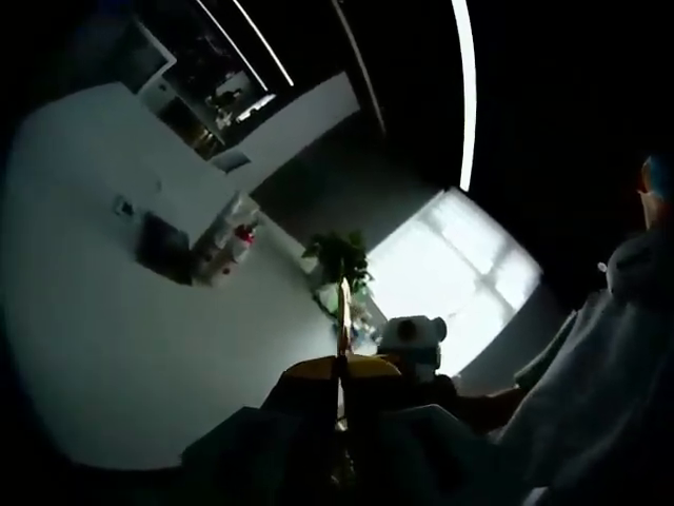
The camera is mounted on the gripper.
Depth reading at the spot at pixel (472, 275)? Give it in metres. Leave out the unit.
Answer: 2.25
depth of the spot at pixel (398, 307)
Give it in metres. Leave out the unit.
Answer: 2.41
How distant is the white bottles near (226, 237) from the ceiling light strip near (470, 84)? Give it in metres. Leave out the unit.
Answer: 1.90
